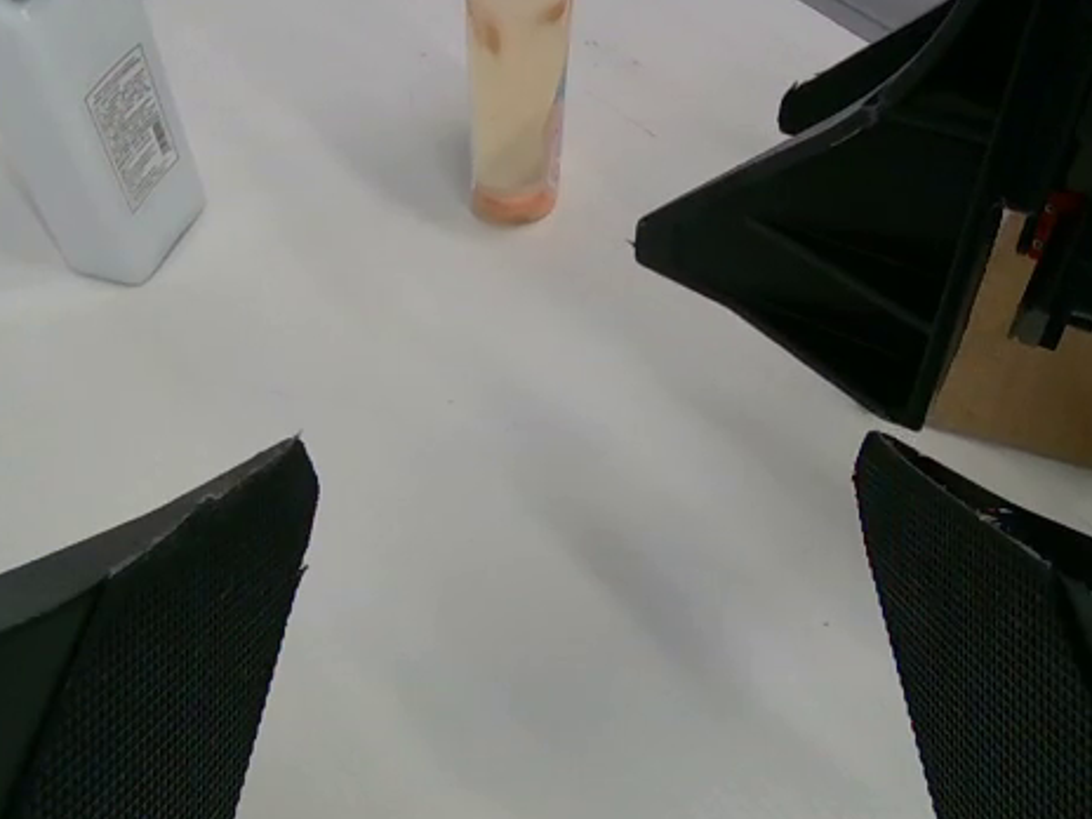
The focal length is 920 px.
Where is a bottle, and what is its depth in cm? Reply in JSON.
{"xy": [50, 31], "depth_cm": 37.9}
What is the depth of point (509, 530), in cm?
41.7
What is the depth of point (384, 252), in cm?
51.6
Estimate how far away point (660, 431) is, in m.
0.458
